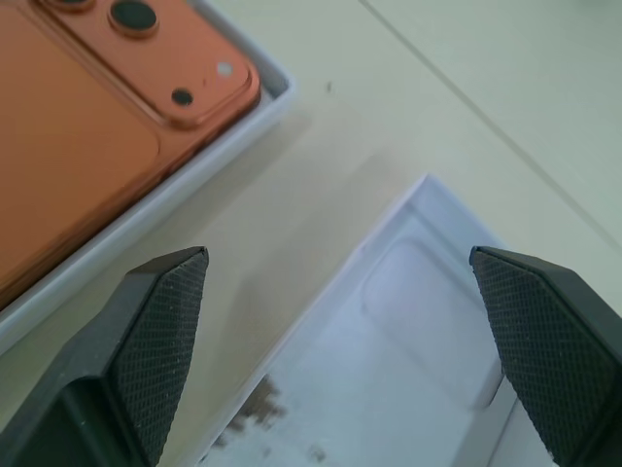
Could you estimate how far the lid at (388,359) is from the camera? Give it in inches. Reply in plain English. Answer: Along the camera's viewing axis, the lid at (388,359) is 5.9 in out.
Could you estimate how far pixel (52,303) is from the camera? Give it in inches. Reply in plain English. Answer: Along the camera's viewing axis, pixel (52,303) is 4.2 in out.
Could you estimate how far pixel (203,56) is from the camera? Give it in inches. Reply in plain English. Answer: Along the camera's viewing axis, pixel (203,56) is 5.6 in out.
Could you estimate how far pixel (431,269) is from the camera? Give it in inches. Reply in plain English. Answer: Along the camera's viewing axis, pixel (431,269) is 6.7 in out.
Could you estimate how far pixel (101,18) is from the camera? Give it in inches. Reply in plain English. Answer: Along the camera's viewing axis, pixel (101,18) is 5.2 in out.
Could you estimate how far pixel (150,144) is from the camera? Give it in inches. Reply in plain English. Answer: Along the camera's viewing axis, pixel (150,144) is 4.9 in out.
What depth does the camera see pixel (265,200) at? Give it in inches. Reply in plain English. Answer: Pixel (265,200) is at a depth of 6.1 in.
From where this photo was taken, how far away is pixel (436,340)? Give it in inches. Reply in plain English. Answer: Looking through the camera, pixel (436,340) is about 6.3 in away.
